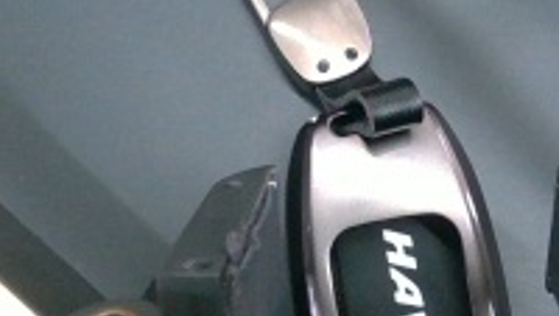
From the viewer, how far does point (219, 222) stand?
83mm

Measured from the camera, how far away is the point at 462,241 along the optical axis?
3.68 inches

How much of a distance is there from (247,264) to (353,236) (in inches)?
0.94

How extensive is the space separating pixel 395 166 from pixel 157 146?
0.205ft

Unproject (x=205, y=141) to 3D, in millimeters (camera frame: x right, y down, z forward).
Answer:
(-16, -4, 139)

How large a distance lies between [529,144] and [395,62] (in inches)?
1.41

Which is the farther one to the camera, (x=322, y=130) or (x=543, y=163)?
(x=543, y=163)

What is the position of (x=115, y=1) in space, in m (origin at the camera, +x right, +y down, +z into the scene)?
(-0.037, -0.036, 0.147)

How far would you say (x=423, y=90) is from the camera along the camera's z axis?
5.37 inches

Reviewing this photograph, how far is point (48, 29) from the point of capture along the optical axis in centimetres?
14.7

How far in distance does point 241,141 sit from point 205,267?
0.07m

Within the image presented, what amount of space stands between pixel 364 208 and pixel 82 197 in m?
0.07

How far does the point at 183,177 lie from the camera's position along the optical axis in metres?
0.14

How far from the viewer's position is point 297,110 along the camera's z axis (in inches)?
5.45

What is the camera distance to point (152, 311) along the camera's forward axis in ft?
0.23

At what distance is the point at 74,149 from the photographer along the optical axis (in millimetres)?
142

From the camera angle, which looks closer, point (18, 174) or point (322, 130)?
point (322, 130)

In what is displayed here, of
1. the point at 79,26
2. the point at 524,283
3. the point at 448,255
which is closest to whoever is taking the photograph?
the point at 448,255

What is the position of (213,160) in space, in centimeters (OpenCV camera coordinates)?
(-1.4, 0.1, 13.8)

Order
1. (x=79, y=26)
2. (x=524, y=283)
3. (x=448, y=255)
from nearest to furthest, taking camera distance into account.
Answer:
1. (x=448, y=255)
2. (x=524, y=283)
3. (x=79, y=26)

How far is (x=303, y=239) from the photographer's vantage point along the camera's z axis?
96 millimetres

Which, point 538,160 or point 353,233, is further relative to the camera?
point 538,160

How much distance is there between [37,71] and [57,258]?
0.04m
